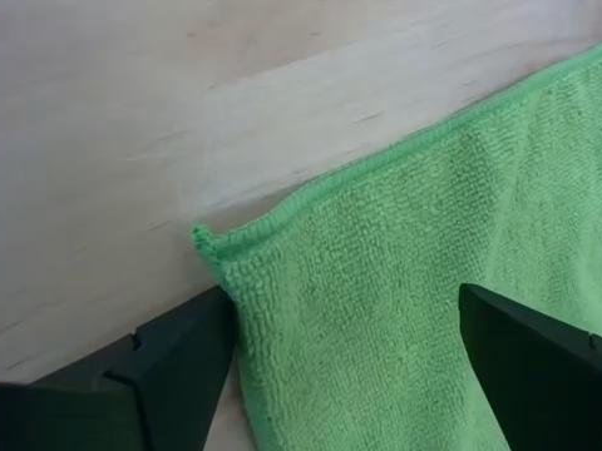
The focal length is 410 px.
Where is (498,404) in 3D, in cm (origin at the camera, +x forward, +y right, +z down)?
(8.7, 4.3, 3.9)

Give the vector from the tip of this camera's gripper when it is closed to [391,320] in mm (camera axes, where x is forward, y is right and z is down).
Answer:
(4, 13, 6)

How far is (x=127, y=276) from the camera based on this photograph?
0.082 m

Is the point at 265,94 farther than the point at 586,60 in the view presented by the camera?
No

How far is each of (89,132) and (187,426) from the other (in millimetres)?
59

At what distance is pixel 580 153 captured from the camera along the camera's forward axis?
136 millimetres

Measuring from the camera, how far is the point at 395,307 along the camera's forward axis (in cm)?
11.3

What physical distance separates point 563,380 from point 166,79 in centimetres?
9.0

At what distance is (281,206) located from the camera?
0.093 meters

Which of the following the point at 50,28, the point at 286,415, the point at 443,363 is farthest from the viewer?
the point at 443,363

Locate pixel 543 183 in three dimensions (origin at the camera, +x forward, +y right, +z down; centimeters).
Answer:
(13.1, 8.0, -1.4)

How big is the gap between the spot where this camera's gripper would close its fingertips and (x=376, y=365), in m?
0.021

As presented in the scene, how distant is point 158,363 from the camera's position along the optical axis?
2.59 inches

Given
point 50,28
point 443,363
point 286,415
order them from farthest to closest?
point 443,363, point 286,415, point 50,28

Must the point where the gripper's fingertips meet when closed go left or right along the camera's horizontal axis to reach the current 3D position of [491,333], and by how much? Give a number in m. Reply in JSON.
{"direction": "right", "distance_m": 0.029}

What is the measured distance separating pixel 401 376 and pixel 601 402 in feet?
0.203

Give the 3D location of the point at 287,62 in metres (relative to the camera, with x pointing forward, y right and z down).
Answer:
(0.089, -0.003, -0.036)

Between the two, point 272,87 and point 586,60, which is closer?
point 272,87

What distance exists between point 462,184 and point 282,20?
0.218 ft

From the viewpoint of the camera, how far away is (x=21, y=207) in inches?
2.90

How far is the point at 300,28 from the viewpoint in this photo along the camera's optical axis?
89 mm

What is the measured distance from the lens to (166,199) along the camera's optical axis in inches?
3.24

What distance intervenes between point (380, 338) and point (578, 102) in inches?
4.06

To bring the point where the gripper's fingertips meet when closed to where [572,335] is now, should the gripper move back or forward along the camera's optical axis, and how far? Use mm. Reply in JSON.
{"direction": "back", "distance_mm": 36}

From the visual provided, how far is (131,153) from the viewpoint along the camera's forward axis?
0.079m

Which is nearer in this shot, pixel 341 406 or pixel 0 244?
pixel 0 244

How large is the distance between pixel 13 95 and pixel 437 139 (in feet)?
0.314
